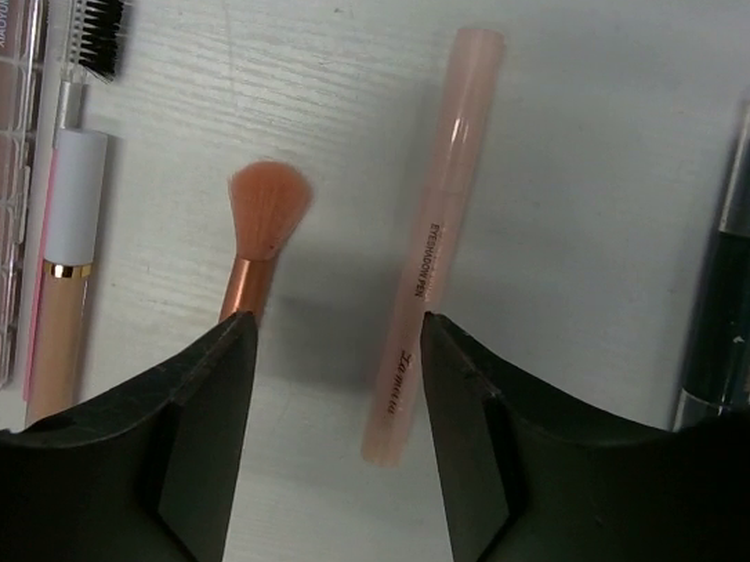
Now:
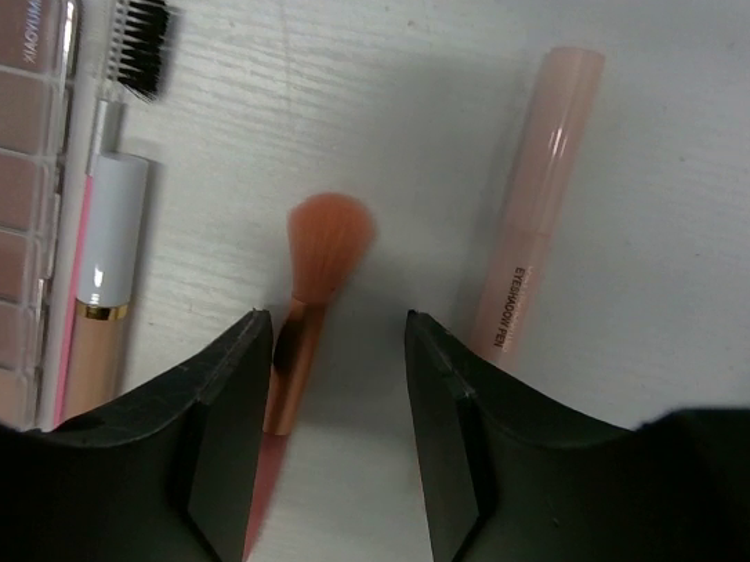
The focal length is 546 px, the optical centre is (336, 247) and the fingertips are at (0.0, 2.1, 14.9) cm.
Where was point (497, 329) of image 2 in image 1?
[417, 280]
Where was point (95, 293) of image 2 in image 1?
[61, 253]
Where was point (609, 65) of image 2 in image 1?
[509, 43]
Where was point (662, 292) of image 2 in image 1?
[568, 247]
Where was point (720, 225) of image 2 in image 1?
[617, 186]
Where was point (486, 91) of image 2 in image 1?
[405, 70]
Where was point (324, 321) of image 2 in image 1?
[266, 277]
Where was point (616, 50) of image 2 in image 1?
[514, 30]
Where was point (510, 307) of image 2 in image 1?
[428, 260]
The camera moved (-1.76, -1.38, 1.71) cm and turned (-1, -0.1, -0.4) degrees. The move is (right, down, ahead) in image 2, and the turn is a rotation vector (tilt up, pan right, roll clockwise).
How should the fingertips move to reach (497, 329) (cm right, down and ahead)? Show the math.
Match in image 1: (417, 280)
Lens distortion: small
Corrected for the turn = (417, 280) rotated by (1, 0.1, 0.4) degrees = (418, 271)
Disparity in x = 418 - 497 = -79 px
Pixels from centre = 418 - 336 = 82 px
Depth = (focal length × move right - pixels from centre × move ahead) / disparity = (546 × (-1.76) - 82 × 1.71) / (-79) = (-960.96 - 140.22) / (-79) = -1101.18 / (-79) = 13.9 cm
Right of the camera = (x - centre x) × depth / focal length = (497 - 336) × 13.9 / 546 = 4.1 cm
Down from the camera = (y - centre y) × depth / focal length = (329 - 247) × 13.9 / 546 = 2.1 cm
Offset = (right, down, depth) - fingertips = (4.1, 2.1, 13.9) - (0.0, 2.1, 14.9) = (4.1, 0.0, -1.0) cm
If I closed now, would that point be between the fingertips? maybe
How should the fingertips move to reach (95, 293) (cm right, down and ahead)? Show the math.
Match in image 1: (61, 253)
Lens distortion: small
Corrected for the turn = (61, 253) rotated by (1, 0.1, 0.4) degrees = (62, 242)
Disparity in y = 242 - 293 = -51 px
Pixels from centre = 242 - 247 = -5 px
Depth = (focal length × move down - pixels from centre × move ahead) / disparity = (546 × (-1.38) - (-5) × 1.71) / (-51) = (-753.48 - (-8.55)) / (-51) = -744.93 / (-51) = 14.6 cm
Right of the camera = (x - centre x) × depth / focal length = (95 - 336) × 14.6 / 546 = -6.4 cm
Down from the camera = (y - centre y) × depth / focal length = (293 - 247) × 14.6 / 546 = 1.2 cm
Offset = (right, down, depth) - fingertips = (-6.4, 1.2, 14.6) - (0.0, 2.1, 14.9) = (-6.4, -0.9, -0.3) cm
If I closed now, would that point be between the fingertips? no
